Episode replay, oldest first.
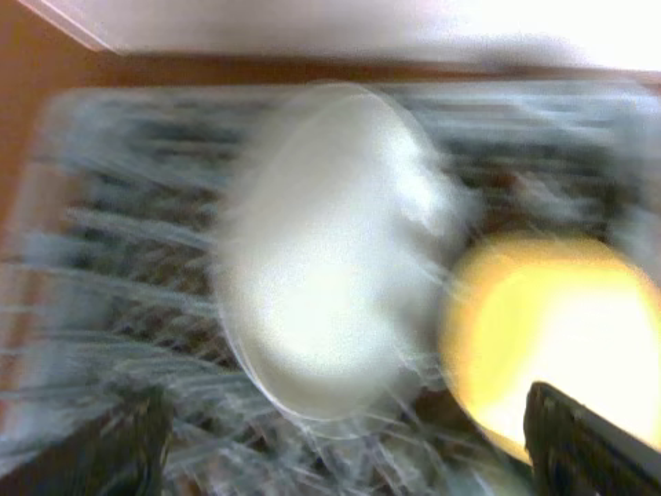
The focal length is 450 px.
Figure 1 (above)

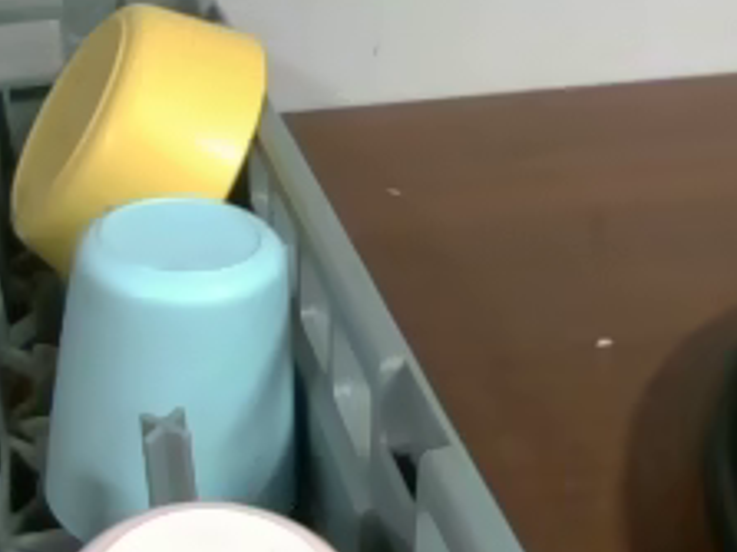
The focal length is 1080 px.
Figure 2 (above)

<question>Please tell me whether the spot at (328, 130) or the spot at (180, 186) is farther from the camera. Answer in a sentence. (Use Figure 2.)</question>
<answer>It's the spot at (328, 130).</answer>
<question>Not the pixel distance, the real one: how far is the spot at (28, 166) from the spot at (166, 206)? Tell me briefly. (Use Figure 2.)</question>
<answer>Looks like 0.117 m.</answer>
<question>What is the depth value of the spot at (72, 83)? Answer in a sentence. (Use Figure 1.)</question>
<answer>I'd estimate 0.543 m.</answer>
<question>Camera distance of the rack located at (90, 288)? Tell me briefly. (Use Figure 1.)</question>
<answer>About 0.431 m from the camera.</answer>
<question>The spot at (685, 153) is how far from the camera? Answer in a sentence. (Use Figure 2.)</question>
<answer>The depth is 0.581 m.</answer>
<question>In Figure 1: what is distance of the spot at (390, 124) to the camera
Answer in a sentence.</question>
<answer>I'd estimate 0.302 m.</answer>
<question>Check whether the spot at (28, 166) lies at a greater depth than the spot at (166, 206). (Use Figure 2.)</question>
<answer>yes</answer>
